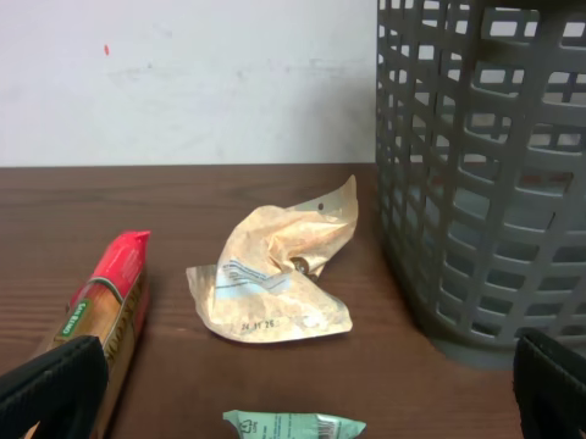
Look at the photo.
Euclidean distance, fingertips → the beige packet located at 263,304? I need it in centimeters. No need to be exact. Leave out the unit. 21
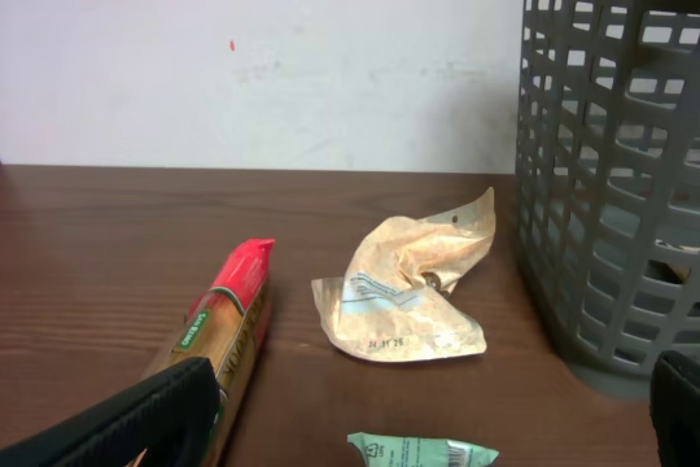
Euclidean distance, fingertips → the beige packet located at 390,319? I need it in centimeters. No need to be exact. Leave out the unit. 21
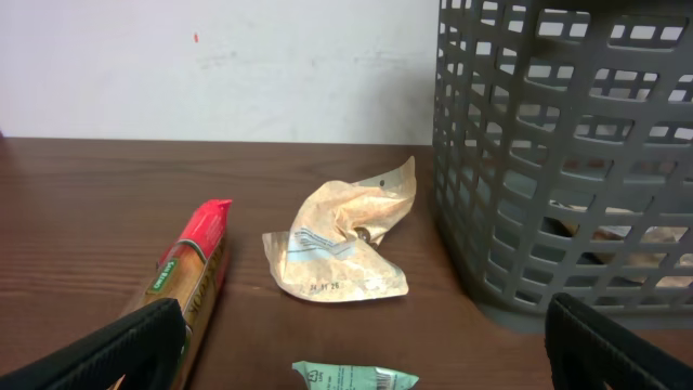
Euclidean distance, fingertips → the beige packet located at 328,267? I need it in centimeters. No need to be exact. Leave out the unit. 21
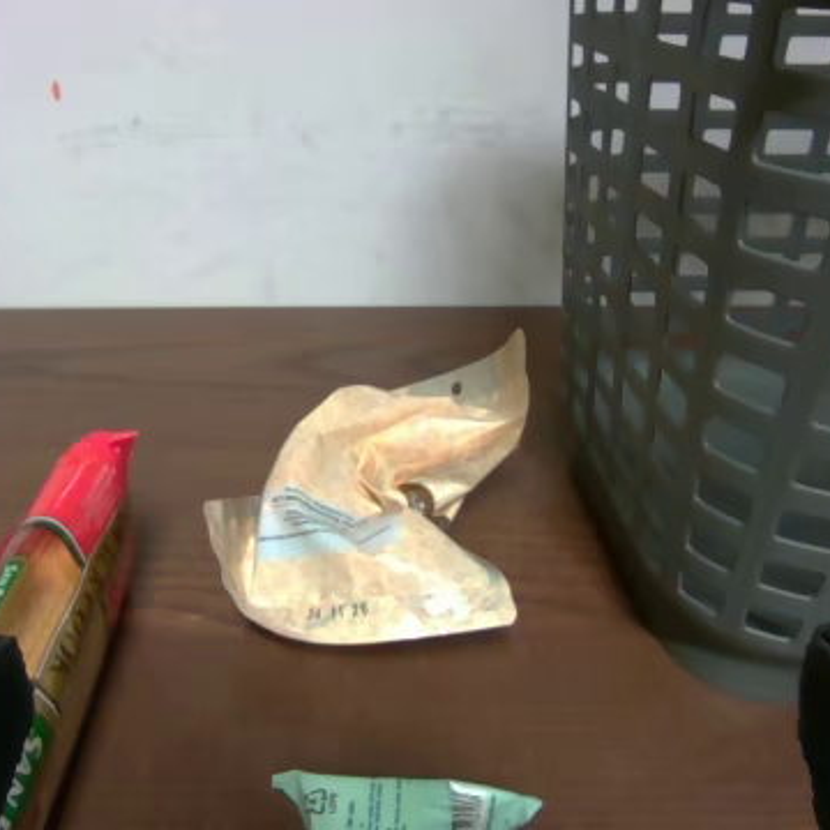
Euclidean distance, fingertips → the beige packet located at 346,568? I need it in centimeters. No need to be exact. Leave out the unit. 21
